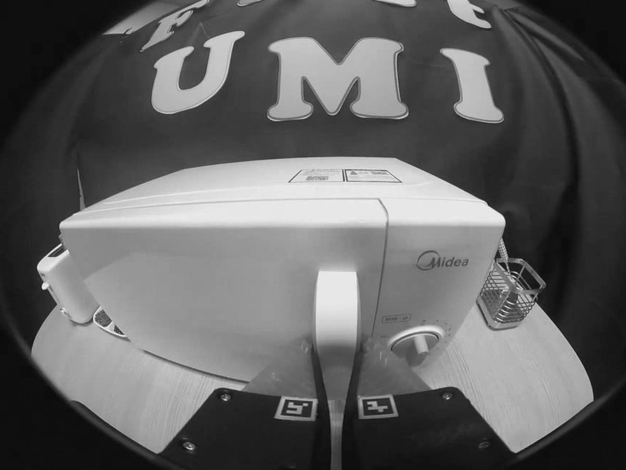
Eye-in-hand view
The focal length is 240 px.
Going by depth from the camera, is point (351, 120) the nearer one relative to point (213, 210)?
Nope
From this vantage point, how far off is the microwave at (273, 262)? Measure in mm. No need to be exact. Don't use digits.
One hundred seventeen millimetres
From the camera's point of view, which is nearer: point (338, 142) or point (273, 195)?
Point (273, 195)
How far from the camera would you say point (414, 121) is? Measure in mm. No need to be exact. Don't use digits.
Four hundred fifty-five millimetres
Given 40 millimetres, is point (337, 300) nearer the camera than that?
Nope
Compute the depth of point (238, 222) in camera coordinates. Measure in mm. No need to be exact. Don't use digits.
One hundred ten millimetres
